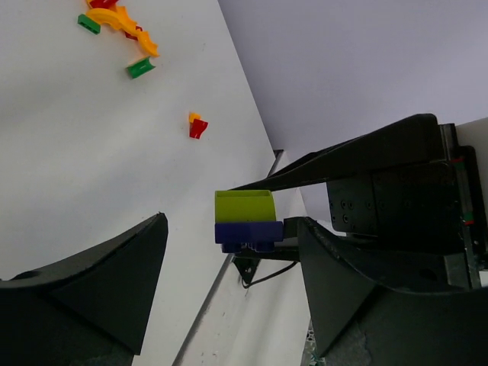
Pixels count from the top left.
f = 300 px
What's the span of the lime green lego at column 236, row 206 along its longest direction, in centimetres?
3.1
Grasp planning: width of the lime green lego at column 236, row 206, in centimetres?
1.7
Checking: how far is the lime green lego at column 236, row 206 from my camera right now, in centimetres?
15.8
